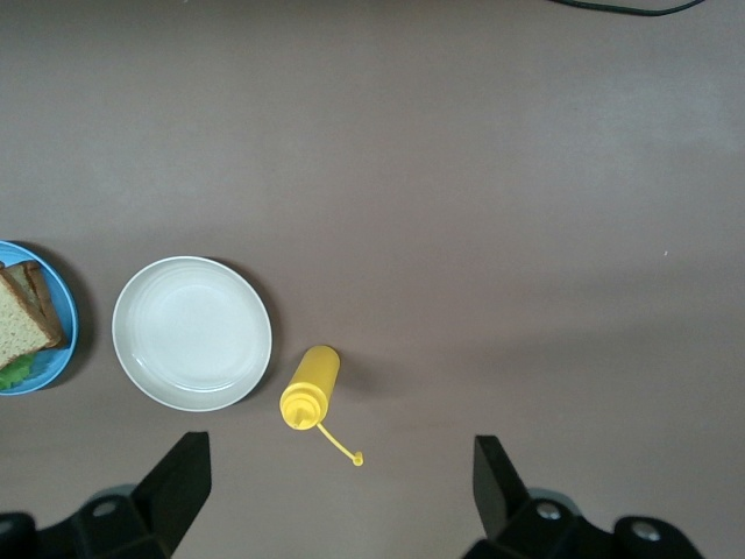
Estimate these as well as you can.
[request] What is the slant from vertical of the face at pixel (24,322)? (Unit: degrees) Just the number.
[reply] 80
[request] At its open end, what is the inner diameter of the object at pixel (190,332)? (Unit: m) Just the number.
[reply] 0.187
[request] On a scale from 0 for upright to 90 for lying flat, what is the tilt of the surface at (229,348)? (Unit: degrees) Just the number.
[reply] 88
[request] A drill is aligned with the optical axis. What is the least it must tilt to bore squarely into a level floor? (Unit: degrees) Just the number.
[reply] 10
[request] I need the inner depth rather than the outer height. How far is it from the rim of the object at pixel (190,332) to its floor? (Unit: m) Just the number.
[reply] 0.019
